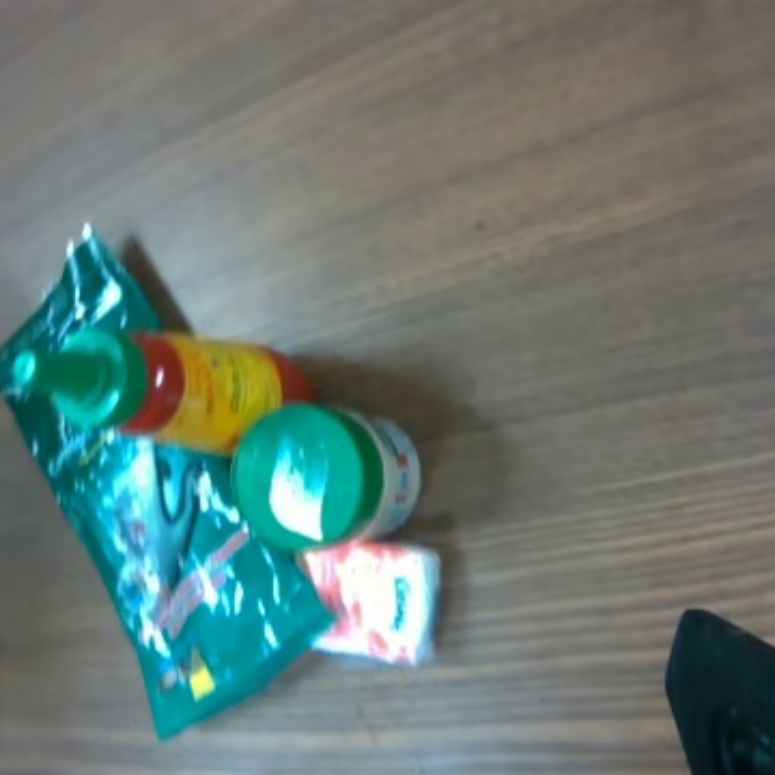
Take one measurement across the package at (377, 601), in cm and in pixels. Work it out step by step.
Real span ≈ 5.8 cm
Endpoints: (322, 597), (436, 607)
Apparent span = √((436 − 322)² + (607 − 597)²) = 114 px
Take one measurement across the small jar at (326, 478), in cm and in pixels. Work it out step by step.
Real span ≈ 5.8 cm
Endpoints: (326, 407), (326, 543)
Apparent span = 543 − 407 = 136 px
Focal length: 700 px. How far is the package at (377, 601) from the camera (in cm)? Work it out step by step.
Depth = focal length × real span ÷ apparent span = 700 × 5.8 ÷ 114 = 35.6 cm
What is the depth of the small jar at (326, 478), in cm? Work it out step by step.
Depth = focal length × real span ÷ apparent span = 700 × 5.8 ÷ 136 = 29.9 cm
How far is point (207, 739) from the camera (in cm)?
40.7
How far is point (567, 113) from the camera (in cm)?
35.9
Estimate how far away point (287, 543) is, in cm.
30.6
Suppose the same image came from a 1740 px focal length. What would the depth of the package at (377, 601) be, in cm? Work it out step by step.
Depth = focal length × real span ÷ apparent span = 1740 × 5.8 ÷ 114 = 88.5 cm
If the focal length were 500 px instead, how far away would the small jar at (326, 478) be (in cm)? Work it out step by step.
Depth = focal length × real span ÷ apparent span = 500 × 5.8 ÷ 136 = 21.3 cm
